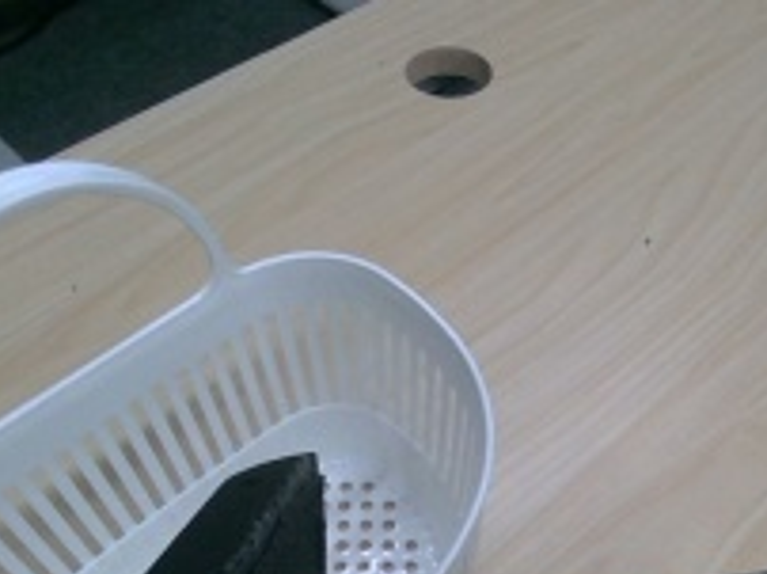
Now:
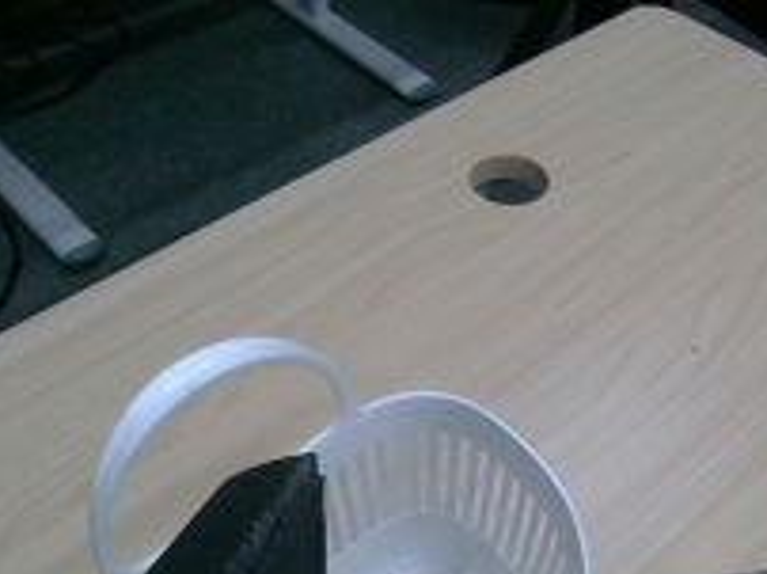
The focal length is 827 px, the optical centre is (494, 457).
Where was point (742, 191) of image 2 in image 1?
[702, 79]
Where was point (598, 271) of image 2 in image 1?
[543, 163]
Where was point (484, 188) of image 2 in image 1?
[423, 84]
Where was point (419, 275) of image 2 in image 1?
[348, 170]
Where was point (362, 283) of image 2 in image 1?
[285, 179]
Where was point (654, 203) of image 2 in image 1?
[607, 92]
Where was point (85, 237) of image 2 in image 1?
hidden
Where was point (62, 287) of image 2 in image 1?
hidden
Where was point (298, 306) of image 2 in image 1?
[213, 204]
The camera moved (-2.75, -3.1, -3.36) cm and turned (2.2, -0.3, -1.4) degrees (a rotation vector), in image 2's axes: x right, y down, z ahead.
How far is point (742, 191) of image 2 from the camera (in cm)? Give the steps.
Same point in image 1: (702, 79)
Lens distortion: small
Without the rotation = (702, 79) rotated by (-2.2, 0.3, 1.4) degrees = (712, 121)
Shift in y = 121 − 191 = -70 px
Pixels from centre = 121 − 457 = -336 px
Depth = (focal length × move down − pixels from centre × move ahead) ÷ shift = (827 × (-3.1) − (-336) × (-3.36)) ÷ (-70) = (-2563.7 − 1128.96) ÷ (-70) = -3692.66 ÷ (-70) = 52.8 cm
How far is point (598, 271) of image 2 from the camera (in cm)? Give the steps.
Same point in image 1: (543, 163)
Lens distortion: small
Without the rotation = (543, 163) rotated by (-2.2, 0.3, 1.4) degrees = (553, 200)
Shift in y = 200 − 271 = -71 px
Pixels from centre = 200 − 457 = -257 px
Depth = (focal length × move down − pixels from centre × move ahead) ÷ shift = (827 × (-3.1) − (-257) × (-3.36)) ÷ (-71) = (-2563.7 − 863.52) ÷ (-71) = -3427.22 ÷ (-71) = 48.3 cm
